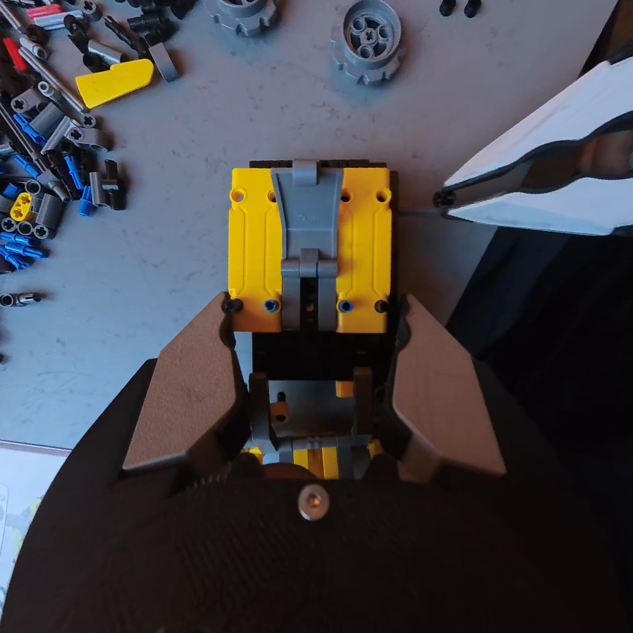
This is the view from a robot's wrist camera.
Could you estimate how far the spot at (363, 361) is from the camera in millimetres? Tell me briefly.
Answer: The spot at (363, 361) sits about 127 mm away.
the depth at the spot at (481, 189) in millimetres? Tell me briefly.
Answer: About 152 mm from the camera.
What depth would a depth sensor at the camera report for the spot at (81, 314) in millimetres? Tell me briefly.
Answer: 147 mm or so.
Estimate how far from the lens the spot at (325, 304) is. Report lengths in millimetres. Tell me briefly.
Answer: It's 118 mm away.
Depth estimate for the spot at (339, 439), please. Report lengths in millimetres. Tell me briefly.
Answer: Looks like 128 mm.
What's the camera's distance to the spot at (241, 217) in millimetres? Tell me briefly.
Answer: About 118 mm from the camera.
Let me check the distance from the spot at (363, 361) to the spot at (481, 189). Report lengths in millimetres. Tell me briefly.
Answer: approx 121 mm
